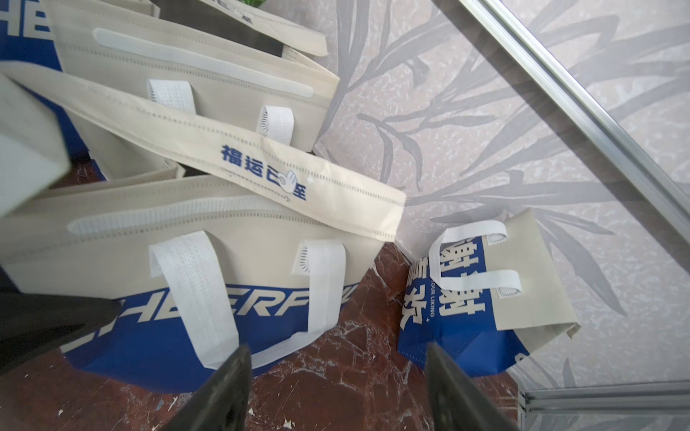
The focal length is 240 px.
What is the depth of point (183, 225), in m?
0.129
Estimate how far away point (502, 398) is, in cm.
52.7
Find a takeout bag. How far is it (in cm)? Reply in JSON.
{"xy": [485, 302], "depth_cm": 34.2}
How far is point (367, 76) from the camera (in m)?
0.507
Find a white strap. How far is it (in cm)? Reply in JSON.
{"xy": [276, 119], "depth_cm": 22.5}
